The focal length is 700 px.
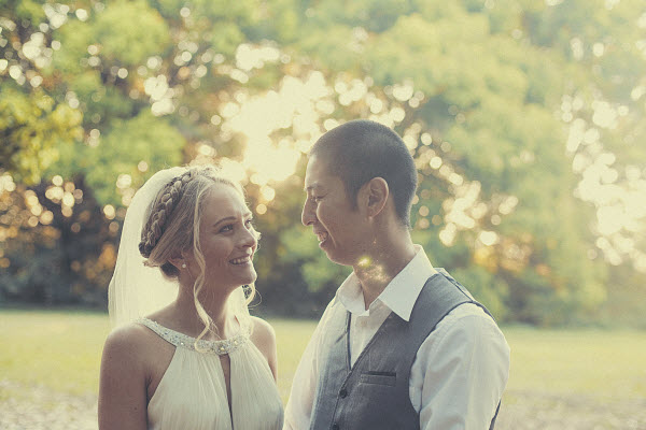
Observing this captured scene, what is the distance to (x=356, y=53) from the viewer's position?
1881 centimetres

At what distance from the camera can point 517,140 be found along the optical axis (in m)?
18.1

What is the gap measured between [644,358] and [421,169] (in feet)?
24.1

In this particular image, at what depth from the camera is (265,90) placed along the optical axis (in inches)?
770

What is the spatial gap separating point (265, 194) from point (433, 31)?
629 centimetres

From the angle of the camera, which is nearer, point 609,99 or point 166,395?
point 166,395

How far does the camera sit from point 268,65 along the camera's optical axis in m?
19.3

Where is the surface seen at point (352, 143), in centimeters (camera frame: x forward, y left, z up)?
(226, -10, 23)

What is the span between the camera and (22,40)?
1738 cm

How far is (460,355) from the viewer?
1838mm

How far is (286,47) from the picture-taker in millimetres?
20000

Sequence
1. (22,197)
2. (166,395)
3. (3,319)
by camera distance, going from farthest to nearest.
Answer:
(22,197), (3,319), (166,395)

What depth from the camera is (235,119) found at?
20.1 m

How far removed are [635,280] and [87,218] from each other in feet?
54.5

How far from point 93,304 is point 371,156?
754 inches

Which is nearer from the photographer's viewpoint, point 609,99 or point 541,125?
point 541,125

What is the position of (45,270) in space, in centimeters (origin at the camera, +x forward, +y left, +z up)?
(1980, 786, -157)

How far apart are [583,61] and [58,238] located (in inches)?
665

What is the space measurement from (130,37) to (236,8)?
2.95 m

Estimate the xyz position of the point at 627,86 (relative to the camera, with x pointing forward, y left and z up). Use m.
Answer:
(21.84, -9.52, 4.03)

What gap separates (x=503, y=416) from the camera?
28.7 feet

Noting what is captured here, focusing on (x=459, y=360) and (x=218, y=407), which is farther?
(x=218, y=407)

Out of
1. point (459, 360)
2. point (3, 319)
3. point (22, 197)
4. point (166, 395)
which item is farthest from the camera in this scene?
point (22, 197)
